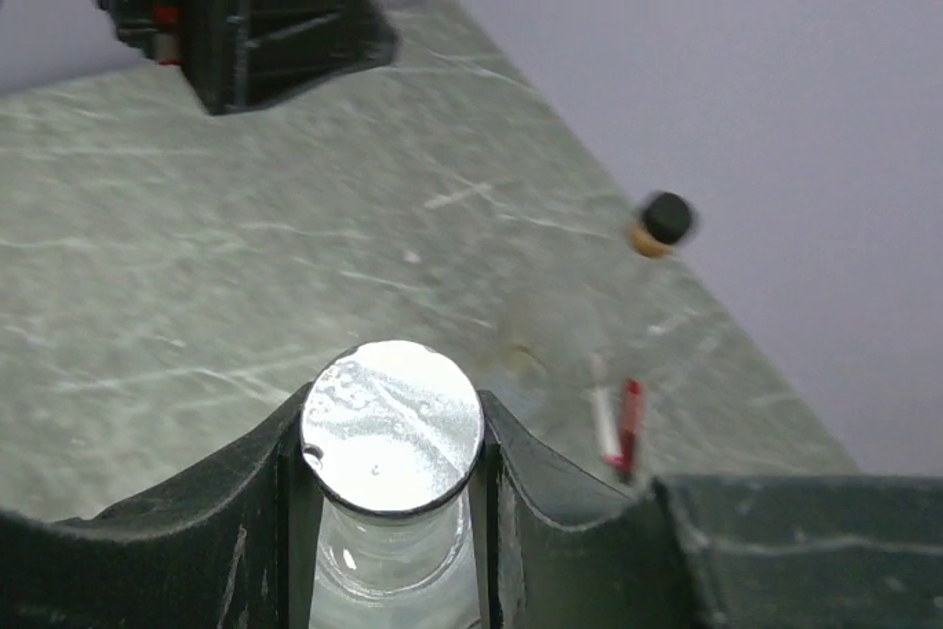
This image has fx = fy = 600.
(1) Tell me the width of the black cap in the real world. (in meters)
Solution: 0.026 metres
(2) what depth is the black cap at
(in meters)
Solution: 0.308 metres
